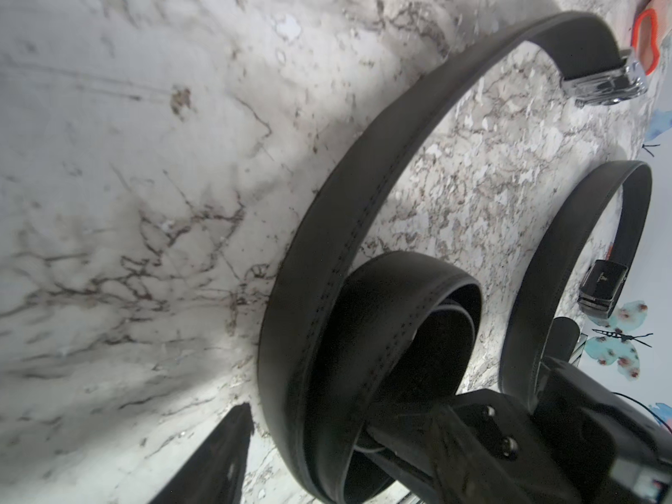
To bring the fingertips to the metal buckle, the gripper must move 218mm right, 100mm up and 191mm forward.
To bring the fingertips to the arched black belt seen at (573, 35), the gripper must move 150mm right, 124mm up and 155mm forward.
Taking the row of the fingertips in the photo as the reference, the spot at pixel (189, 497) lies below it.
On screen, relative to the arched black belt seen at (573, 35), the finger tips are lower.
